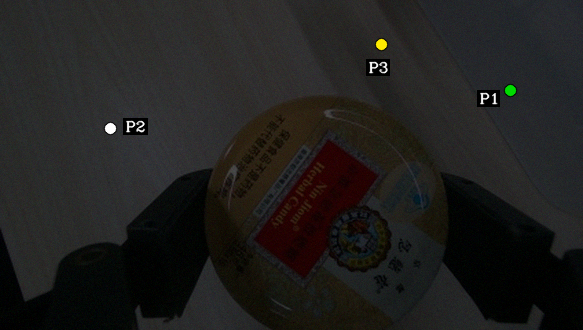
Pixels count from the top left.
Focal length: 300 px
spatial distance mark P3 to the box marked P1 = 6.8 centimetres
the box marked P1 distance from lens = 14.9 centimetres
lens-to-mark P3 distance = 15.5 centimetres
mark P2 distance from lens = 15.1 centimetres
